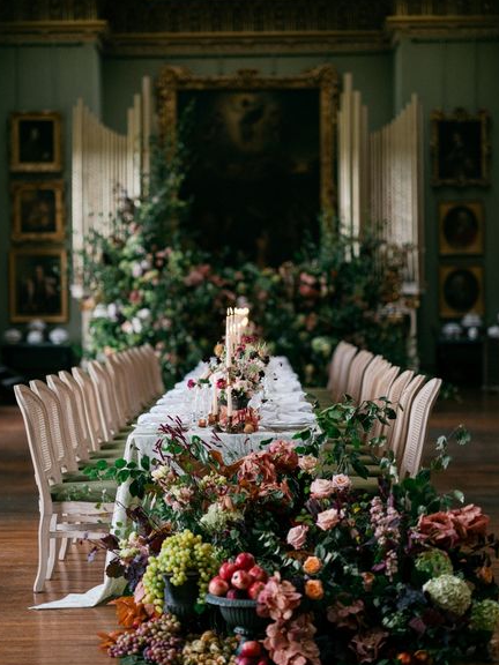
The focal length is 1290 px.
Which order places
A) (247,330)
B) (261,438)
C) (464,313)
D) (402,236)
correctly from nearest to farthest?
(261,438)
(247,330)
(402,236)
(464,313)

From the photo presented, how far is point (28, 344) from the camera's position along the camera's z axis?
63.0 feet

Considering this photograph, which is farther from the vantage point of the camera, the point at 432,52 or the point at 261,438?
the point at 432,52

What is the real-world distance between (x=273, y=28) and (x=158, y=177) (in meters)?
6.71

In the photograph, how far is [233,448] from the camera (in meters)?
6.32

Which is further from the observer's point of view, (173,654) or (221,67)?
(221,67)

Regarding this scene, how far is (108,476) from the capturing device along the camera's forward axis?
19.0 feet

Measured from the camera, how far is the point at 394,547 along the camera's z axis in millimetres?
5034

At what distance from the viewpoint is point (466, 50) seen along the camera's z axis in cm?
1969

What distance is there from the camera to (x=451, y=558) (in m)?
5.21

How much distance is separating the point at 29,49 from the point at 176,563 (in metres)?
15.7

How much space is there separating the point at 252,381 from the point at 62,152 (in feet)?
43.7

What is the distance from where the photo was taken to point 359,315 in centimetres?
1359

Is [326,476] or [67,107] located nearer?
[326,476]

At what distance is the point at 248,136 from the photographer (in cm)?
2025

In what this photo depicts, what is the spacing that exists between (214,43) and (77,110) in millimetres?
4578

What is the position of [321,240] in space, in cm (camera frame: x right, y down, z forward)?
(80, -102, 1434)

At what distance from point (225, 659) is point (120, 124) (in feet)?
53.4

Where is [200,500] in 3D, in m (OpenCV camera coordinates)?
(-0.21, 0.71, 5.46)

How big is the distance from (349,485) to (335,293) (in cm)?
854

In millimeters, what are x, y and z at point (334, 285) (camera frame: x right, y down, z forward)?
(897, -494, 13689)

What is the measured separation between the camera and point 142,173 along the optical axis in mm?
14746

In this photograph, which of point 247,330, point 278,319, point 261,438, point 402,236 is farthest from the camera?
point 402,236
